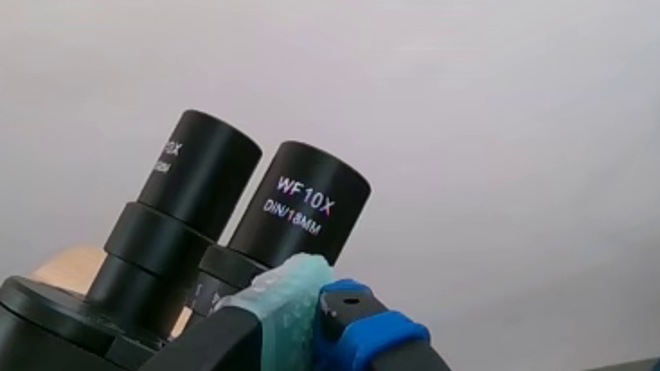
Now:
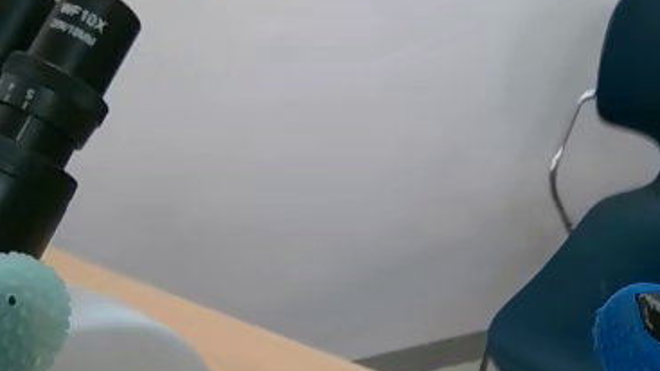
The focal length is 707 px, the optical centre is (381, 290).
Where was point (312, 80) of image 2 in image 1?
[452, 103]
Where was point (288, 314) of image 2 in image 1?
hidden
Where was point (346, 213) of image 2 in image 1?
[480, 240]
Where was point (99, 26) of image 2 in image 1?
[326, 207]
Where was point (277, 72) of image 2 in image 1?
[417, 96]
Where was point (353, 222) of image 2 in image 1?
[487, 250]
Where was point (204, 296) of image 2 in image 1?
hidden
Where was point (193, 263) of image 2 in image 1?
hidden
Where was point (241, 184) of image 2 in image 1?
[373, 210]
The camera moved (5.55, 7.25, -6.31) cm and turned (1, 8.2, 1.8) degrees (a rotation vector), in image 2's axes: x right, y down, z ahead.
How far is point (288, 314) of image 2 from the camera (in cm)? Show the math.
Same point in image 1: hidden, so can't triangulate
Estimated depth ≈ 140.2 cm
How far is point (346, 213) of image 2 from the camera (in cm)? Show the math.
Same point in image 1: (480, 240)
Lens distortion: small
Corrected for the turn = (480, 240) rotated by (-1, -8.2, -1.8) degrees = (377, 251)
Parallax in y = 251 - 213 = 38 px
Pixels from centre = 251 - 290 = -39 px
Depth = (focal length × move down - pixels from centre × move ahead) / parallax = (707 × 7.25 - (-39) × (-6.31)) / 38 = (5125.75 - 246.09) / 38 = 4879.66 / 38 = 128.4 cm
